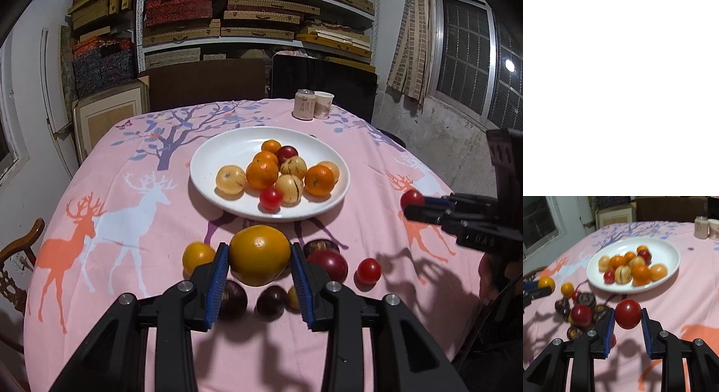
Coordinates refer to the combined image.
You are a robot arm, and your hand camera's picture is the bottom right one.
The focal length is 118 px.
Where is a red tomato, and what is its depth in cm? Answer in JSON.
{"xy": [628, 316], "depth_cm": 10.4}
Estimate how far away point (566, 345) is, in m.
0.062
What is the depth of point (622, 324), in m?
0.107
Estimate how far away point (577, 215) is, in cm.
132.2
